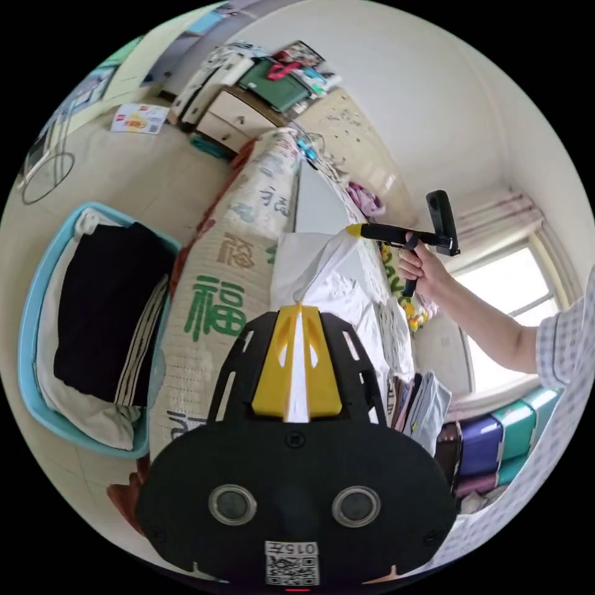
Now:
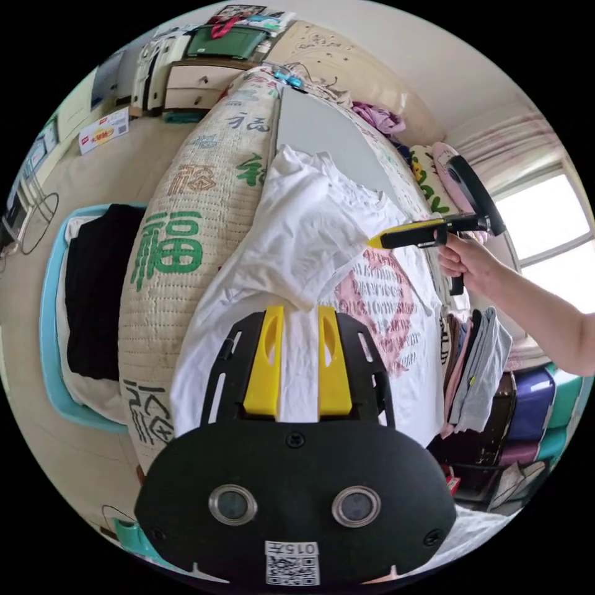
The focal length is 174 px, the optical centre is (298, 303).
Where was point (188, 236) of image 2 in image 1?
[236, 307]
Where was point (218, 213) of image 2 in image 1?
[255, 292]
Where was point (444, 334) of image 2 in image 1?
[390, 391]
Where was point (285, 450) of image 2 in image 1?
on the gripper
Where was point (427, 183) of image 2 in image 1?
[391, 263]
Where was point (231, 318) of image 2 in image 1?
hidden
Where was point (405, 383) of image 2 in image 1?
hidden
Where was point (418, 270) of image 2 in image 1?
[373, 344]
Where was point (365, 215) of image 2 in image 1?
[342, 302]
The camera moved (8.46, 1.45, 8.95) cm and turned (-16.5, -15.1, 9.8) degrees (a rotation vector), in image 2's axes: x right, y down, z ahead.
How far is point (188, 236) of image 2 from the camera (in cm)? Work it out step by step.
Match in image 1: (236, 307)
Lens distortion: too large to triangulate
Estimated depth ≈ 14.6 cm
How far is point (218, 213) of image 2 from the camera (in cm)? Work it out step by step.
Match in image 1: (255, 292)
Lens distortion: too large to triangulate
Estimated depth ≈ 16.9 cm
